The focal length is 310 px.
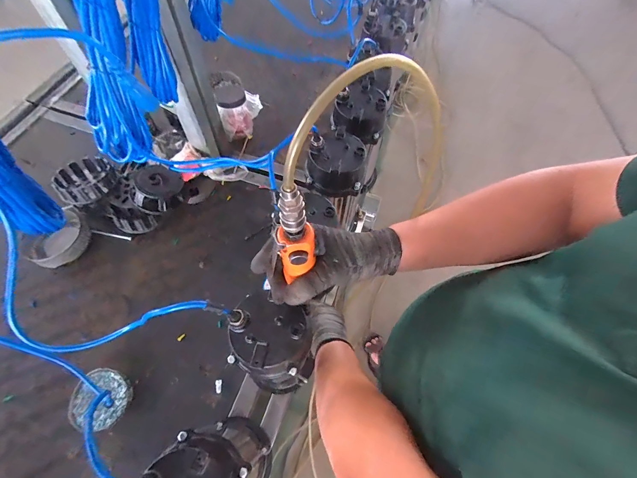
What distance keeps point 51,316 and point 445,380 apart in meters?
0.807

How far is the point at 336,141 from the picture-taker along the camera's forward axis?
61.1 cm

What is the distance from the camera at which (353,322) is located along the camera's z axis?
1433mm

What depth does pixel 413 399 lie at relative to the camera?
329 millimetres

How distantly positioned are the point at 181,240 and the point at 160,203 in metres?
0.110

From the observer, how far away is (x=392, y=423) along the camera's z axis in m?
0.307

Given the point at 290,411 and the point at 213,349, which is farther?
the point at 290,411

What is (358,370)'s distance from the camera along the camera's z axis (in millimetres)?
436

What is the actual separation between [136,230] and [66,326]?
0.247m

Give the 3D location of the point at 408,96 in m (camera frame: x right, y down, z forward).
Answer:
(0.632, -0.998, 2.193)

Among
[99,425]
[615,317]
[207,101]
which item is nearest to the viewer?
[615,317]

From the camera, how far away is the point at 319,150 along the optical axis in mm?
595

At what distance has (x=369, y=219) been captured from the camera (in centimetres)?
157.7

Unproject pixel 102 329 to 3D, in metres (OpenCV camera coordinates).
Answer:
(-0.465, 0.195, 0.672)

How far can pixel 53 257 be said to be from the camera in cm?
72.3

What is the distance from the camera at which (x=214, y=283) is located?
71.9 cm

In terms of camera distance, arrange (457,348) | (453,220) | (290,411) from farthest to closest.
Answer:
(290,411) > (453,220) > (457,348)

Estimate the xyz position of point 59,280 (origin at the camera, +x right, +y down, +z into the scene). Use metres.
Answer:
(-0.611, 0.098, 0.738)

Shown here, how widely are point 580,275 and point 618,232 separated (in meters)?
0.046

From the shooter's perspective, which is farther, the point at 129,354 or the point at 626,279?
the point at 129,354

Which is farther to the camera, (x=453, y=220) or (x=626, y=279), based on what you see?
(x=453, y=220)

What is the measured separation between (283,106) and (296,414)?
122.3cm

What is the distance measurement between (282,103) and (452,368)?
1.113m
